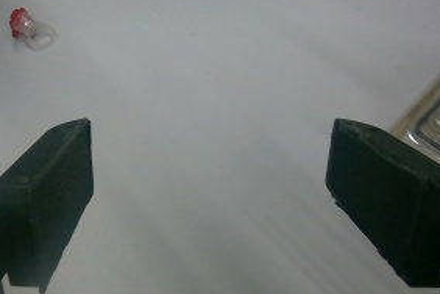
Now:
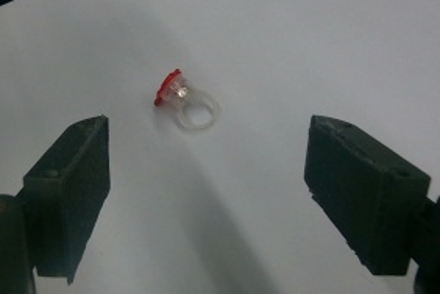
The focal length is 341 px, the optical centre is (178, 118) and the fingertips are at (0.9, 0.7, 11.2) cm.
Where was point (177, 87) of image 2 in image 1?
[24, 19]
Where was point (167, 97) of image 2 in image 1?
[18, 27]
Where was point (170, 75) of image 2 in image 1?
[16, 11]
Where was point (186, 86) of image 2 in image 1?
[31, 20]
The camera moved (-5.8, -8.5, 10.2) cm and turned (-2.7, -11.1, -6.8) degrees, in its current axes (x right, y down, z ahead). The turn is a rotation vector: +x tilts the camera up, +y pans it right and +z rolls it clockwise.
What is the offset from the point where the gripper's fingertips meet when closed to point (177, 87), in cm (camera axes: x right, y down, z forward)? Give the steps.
Match in image 1: (24, 19)
Lens distortion: small
With the camera's turn undone = (24, 19) rotated by (2.7, 11.1, 6.8) degrees = (109, -5)
Disparity in y = -5 - 87 = -92 px
Pixels from centre = -5 - 118 = -123 px
Depth = (focal length * move down - pixels from centre * move ahead) / disparity = (341 * (-8.5) - (-123) * 10.2) / (-92) = (-2898.5 - (-1254.6)) / (-92) = -1643.9 / (-92) = 17.9 cm
Right of the camera = (x - centre x) * depth / focal length = (177 - 178) * 17.9 / 341 = -0.1 cm
Down from the camera = (y - centre y) * depth / focal length = (87 - 118) * 17.9 / 341 = -1.6 cm
From the fingertips = (right, down, depth) - fingertips = (-0.1, -1.6, 17.9) - (0.9, 0.7, 11.2) = (-1.0, -2.3, 6.7) cm
Between the fingers? no
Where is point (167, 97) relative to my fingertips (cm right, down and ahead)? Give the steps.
Match in image 1: (18, 27)
Lens distortion: small
With the camera's turn undone = (18, 27) rotated by (2.7, 11.1, 6.8) degrees = (103, 2)
Disparity in y = 2 - 97 = -95 px
Pixels from centre = 2 - 118 = -116 px
Depth = (focal length * move down - pixels from centre * move ahead) / disparity = (341 * (-8.5) - (-116) * 10.2) / (-95) = (-2898.5 - (-1183.2)) / (-95) = -1715.3 / (-95) = 18.1 cm
Right of the camera = (x - centre x) * depth / focal length = (167 - 178) * 18.1 / 341 = -0.6 cm
Down from the camera = (y - centre y) * depth / focal length = (97 - 118) * 18.1 / 341 = -1.1 cm
From the fingertips = (right, down, depth) - fingertips = (-0.6, -1.1, 18.1) - (0.9, 0.7, 11.2) = (-1.5, -1.8, 6.9) cm
Between the fingers? no
